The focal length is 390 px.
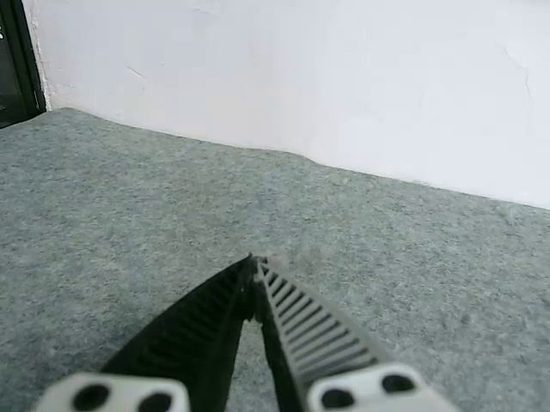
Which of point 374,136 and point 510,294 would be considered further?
point 374,136

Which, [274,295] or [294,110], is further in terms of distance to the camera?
[294,110]

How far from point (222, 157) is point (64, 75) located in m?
0.235

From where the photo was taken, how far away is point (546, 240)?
0.366 meters

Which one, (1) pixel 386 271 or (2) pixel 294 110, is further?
(2) pixel 294 110

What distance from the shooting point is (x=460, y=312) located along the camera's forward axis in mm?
280

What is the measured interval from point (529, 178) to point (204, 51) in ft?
1.228

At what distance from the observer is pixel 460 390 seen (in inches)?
8.94

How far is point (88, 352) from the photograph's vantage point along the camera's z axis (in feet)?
0.742

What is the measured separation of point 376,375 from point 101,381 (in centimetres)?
5.4

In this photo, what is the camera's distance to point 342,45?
1.282 feet

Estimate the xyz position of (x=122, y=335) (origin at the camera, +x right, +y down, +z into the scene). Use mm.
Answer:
(-93, 79, 238)

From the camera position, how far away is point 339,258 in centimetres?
31.7

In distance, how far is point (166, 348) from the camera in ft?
0.297

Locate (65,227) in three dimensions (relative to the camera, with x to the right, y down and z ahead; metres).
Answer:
(-0.170, 0.017, 0.318)

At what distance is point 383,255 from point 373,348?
24.7 cm

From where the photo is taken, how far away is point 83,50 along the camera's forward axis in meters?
0.465
